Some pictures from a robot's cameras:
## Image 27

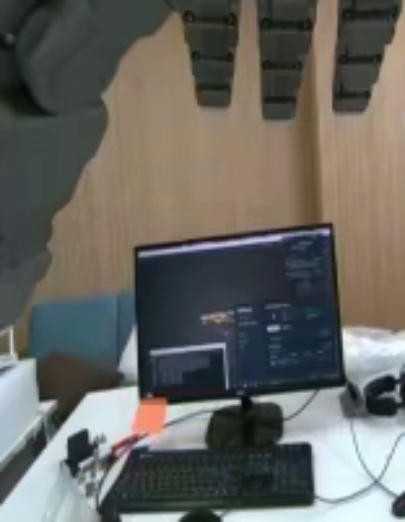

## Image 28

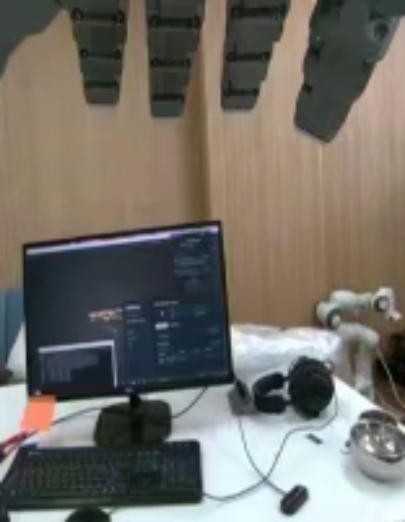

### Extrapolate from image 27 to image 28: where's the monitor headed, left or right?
left

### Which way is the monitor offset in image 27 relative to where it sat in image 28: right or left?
right

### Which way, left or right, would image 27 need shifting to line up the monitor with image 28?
left

